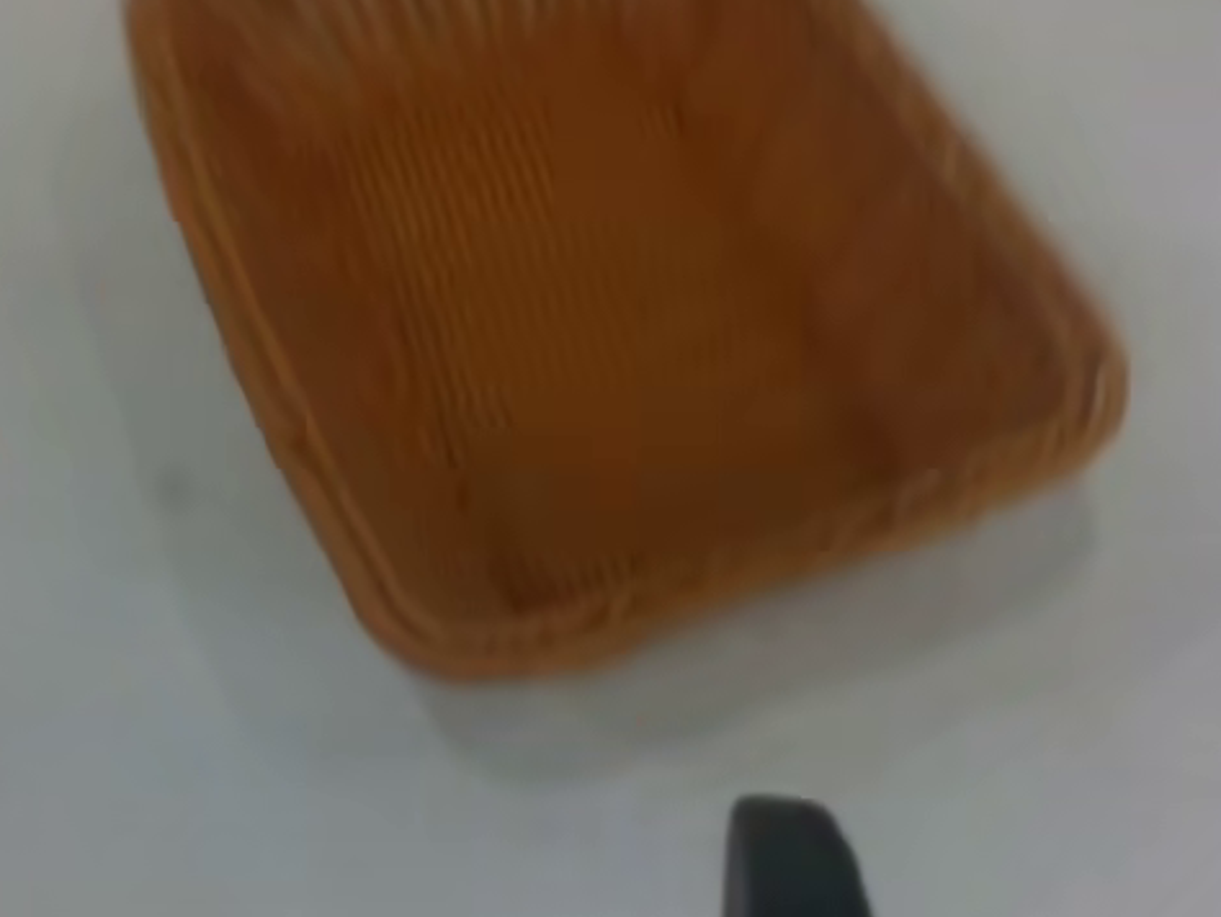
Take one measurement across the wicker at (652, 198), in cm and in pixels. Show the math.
Physical size ≈ 20.3 cm
Endpoints: (233, 358), (929, 94)
Apparent size = √((929 - 233)² + (358 - 94)²) = 744 px
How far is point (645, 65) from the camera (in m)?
0.55
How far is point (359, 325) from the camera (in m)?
0.51
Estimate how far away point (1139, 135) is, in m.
0.52
